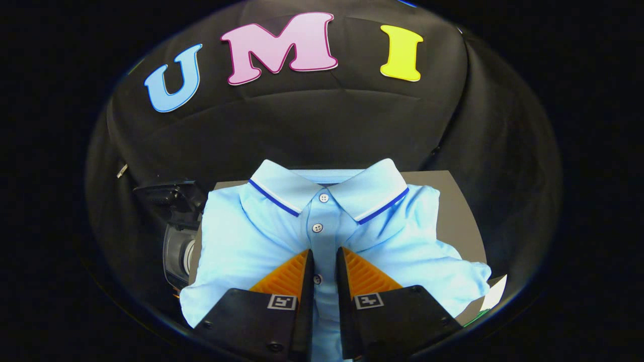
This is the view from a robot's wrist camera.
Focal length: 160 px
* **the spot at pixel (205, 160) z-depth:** 59 centimeters.
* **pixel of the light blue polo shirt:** (261, 236)
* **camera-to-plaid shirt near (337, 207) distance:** Not found.
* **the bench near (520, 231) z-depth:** Bench not found.
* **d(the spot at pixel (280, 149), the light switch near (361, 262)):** Can't see any light switch.
